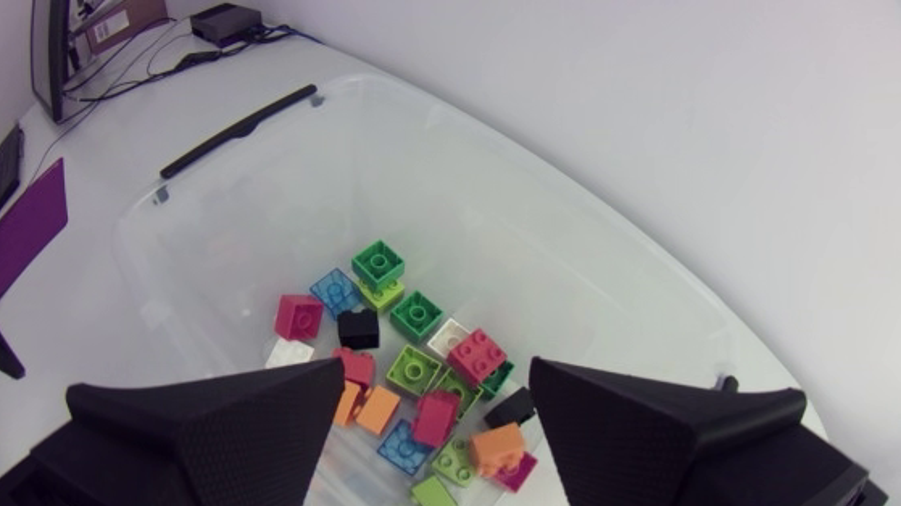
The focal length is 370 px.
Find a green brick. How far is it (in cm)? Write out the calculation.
Pixel: (415, 369)
Edges: (395, 360), (430, 382)
Size in pixels = √((430 - 395)² + (382 - 360)²) = 41 px
Actual size ≈ 3.2 cm
Depth = focal length · actual size / size in pixels = 370 · 3.2 / 41 = 28.9 cm
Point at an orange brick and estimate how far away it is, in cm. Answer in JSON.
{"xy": [497, 445], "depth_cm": 22.1}
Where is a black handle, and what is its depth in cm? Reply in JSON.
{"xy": [242, 128], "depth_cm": 16.7}
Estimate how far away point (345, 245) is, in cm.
30.7
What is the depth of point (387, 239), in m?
0.295
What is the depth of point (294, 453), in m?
0.072
